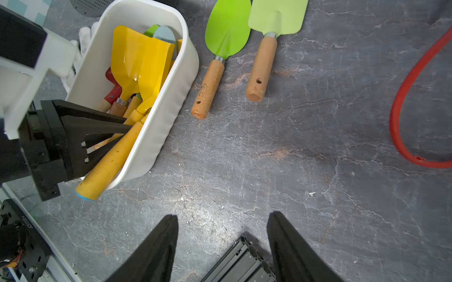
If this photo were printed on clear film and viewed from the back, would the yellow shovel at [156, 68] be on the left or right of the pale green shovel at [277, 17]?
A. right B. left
A.

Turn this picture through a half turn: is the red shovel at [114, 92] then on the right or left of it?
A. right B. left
A.

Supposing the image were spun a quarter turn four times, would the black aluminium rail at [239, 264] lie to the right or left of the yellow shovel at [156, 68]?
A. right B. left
A.

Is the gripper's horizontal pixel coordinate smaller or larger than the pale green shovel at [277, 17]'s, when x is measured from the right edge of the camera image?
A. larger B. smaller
A.

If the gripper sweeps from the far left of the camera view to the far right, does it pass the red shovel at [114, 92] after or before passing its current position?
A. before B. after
A.

